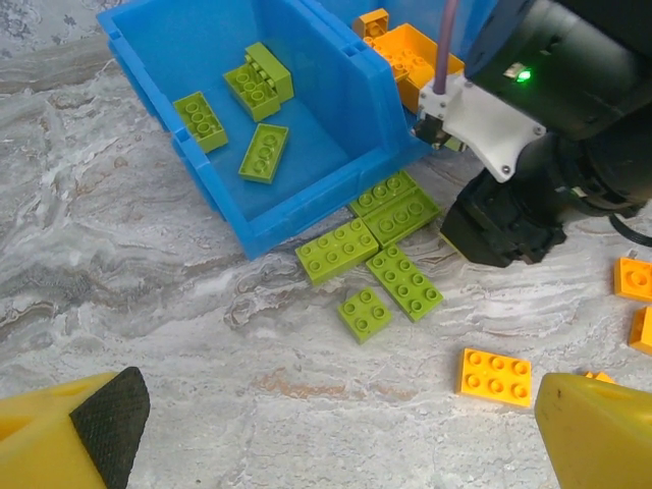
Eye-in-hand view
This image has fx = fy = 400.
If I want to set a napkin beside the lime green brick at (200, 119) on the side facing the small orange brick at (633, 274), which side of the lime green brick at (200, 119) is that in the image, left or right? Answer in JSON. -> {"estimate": "right"}
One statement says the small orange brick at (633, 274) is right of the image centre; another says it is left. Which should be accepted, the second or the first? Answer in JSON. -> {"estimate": "the first"}
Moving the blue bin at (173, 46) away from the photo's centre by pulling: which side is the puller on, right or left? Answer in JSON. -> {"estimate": "left"}
